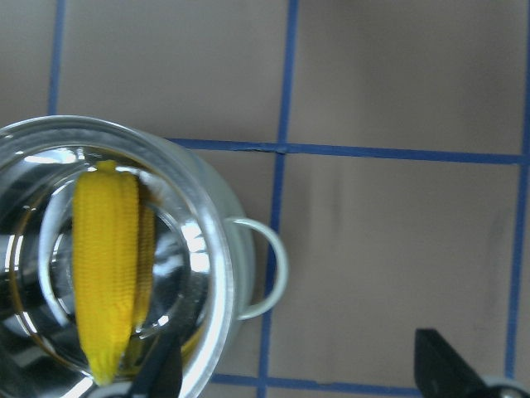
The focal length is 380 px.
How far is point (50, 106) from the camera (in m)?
0.40
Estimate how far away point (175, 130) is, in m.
0.39
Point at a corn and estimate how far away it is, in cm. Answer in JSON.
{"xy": [111, 223], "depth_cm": 30.3}
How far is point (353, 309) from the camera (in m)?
0.38
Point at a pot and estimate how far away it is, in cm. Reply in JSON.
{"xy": [183, 296], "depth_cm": 33.5}
